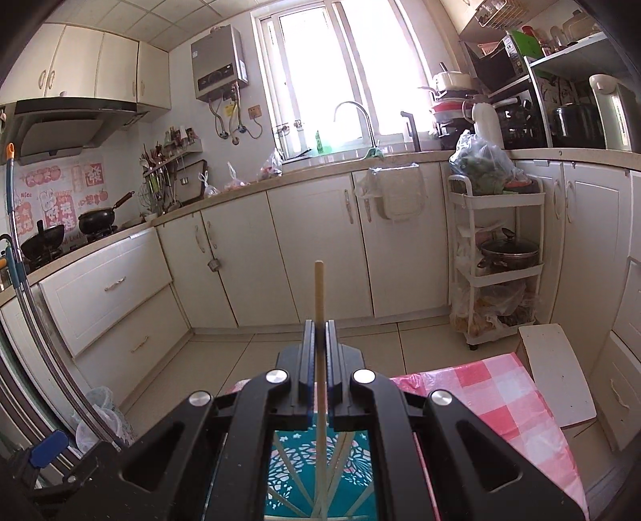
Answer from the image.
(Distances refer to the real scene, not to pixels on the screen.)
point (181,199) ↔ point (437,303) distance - 5.5 feet
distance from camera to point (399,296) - 3.6 feet
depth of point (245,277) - 3.9 feet
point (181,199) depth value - 4.8 feet
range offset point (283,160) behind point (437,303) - 1.3 feet
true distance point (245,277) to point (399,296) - 2.4 feet
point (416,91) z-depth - 3.9 feet
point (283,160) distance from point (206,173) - 1.6 feet
